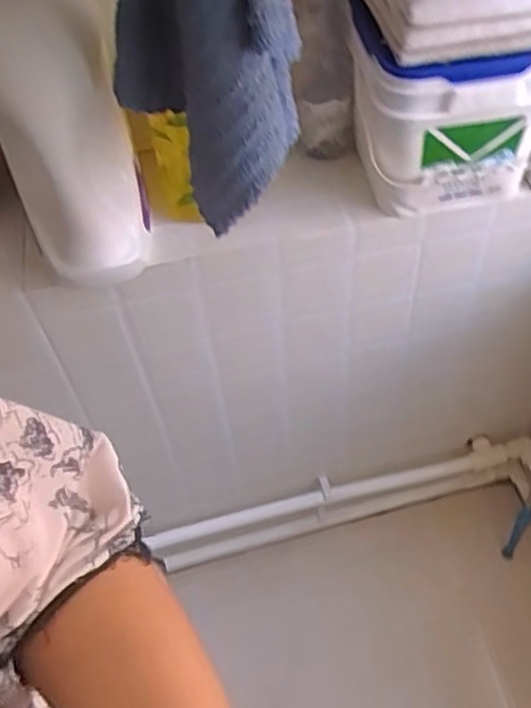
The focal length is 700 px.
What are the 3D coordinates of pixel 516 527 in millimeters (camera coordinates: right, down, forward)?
(499, 334, 1392)

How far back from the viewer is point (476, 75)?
616 millimetres

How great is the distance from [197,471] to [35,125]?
0.660 metres

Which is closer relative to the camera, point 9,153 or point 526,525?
point 9,153

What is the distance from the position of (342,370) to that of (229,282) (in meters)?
0.291

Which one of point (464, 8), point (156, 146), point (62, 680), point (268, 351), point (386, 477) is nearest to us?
point (62, 680)

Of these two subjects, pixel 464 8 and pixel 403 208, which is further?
pixel 403 208

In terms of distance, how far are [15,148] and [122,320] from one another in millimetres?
248

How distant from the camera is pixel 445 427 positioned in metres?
1.232

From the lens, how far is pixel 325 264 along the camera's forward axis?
807 mm

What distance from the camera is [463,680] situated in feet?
3.993

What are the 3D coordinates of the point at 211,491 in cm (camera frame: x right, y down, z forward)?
(-8.0, 21.3, 118.7)

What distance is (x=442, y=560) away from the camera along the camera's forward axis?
1.392 metres

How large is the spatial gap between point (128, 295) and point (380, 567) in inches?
32.87

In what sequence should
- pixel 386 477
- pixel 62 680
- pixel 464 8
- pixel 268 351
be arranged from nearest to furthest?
pixel 62 680
pixel 464 8
pixel 268 351
pixel 386 477

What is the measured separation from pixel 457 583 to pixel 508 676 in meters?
0.170

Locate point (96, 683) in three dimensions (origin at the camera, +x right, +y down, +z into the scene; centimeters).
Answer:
(-7.0, 13.9, 33.6)

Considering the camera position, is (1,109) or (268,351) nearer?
(1,109)

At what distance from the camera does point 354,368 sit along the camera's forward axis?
1.023 meters

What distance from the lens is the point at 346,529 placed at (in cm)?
141.5

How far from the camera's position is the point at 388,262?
0.825 metres

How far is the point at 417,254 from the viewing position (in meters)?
0.823

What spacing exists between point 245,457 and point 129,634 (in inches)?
32.11
